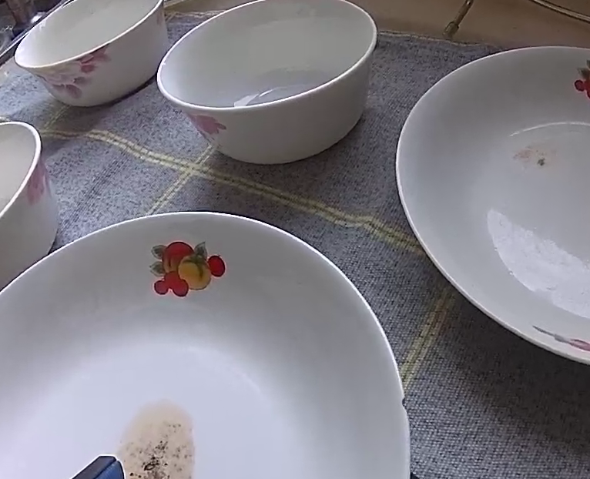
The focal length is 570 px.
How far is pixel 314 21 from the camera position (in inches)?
11.77

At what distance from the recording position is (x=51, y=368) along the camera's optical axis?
0.186 m

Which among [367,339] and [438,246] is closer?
[367,339]

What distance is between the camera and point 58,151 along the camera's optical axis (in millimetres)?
341

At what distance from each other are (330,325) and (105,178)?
0.206 meters

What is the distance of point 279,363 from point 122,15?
0.324 metres

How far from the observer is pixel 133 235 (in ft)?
0.620

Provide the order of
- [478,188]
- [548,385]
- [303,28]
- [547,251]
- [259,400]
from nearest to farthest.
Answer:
[259,400] → [548,385] → [547,251] → [478,188] → [303,28]

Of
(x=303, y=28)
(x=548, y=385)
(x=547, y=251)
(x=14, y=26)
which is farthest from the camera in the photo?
(x=14, y=26)

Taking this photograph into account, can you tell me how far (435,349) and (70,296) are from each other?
13.4 cm

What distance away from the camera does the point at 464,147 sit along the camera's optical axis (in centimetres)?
25.3

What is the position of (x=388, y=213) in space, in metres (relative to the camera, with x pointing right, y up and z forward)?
(0.041, 0.012, 0.252)

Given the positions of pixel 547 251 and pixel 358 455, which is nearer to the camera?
pixel 358 455

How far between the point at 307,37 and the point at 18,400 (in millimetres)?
234

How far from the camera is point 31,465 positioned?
16.5 cm

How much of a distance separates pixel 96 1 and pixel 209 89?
0.546 feet

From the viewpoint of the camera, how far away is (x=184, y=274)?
188 mm

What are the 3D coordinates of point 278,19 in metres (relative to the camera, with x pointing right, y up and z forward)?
(-0.007, 0.125, 0.308)

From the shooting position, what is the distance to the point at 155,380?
0.181 meters

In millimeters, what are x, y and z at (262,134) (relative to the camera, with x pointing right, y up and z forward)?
(-14, 47, 254)

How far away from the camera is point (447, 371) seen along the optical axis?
7.88 inches

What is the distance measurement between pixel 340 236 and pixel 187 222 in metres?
0.087

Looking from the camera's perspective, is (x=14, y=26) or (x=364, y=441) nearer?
(x=364, y=441)
